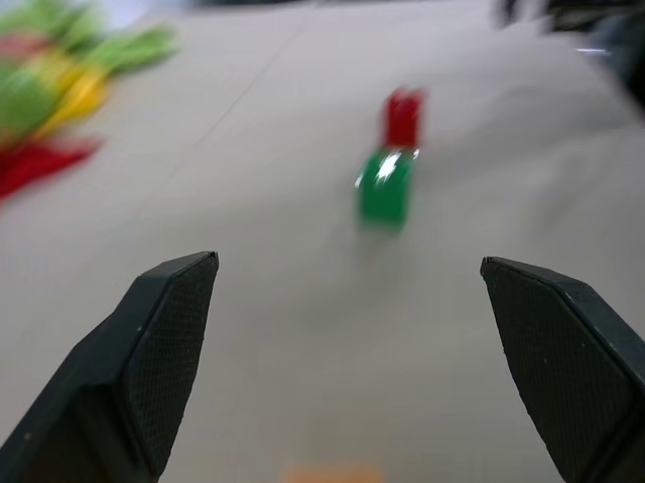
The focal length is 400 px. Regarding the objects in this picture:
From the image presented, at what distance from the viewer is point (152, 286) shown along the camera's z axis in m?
0.07

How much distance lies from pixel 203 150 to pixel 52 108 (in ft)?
0.61

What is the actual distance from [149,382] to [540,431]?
0.07 metres

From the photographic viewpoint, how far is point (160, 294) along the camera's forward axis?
6.9 centimetres

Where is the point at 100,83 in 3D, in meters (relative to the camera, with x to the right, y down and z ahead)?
(-0.269, -0.195, 0.476)

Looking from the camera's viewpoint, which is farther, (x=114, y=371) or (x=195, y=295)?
(x=195, y=295)

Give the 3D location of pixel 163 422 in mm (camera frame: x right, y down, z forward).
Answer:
(-27, 31, 68)

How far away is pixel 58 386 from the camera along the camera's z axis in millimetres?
55

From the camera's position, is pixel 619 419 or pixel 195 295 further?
pixel 195 295

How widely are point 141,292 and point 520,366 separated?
0.08 meters

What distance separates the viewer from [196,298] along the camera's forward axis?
85 millimetres

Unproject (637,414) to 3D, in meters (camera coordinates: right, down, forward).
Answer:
(0.045, 0.025, 0.056)

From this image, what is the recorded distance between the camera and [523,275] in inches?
3.32

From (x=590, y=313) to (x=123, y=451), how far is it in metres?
0.08

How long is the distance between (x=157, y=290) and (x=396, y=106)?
0.28m

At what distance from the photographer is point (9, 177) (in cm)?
35.2

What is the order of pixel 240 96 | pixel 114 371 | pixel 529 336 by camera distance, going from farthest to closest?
pixel 240 96 → pixel 529 336 → pixel 114 371

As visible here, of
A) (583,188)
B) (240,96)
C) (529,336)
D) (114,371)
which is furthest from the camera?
(240,96)

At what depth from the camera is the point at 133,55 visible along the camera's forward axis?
536mm

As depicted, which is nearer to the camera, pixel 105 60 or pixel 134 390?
pixel 134 390

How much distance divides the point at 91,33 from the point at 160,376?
634mm

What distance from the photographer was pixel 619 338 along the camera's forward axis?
0.06m

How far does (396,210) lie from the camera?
0.846 feet
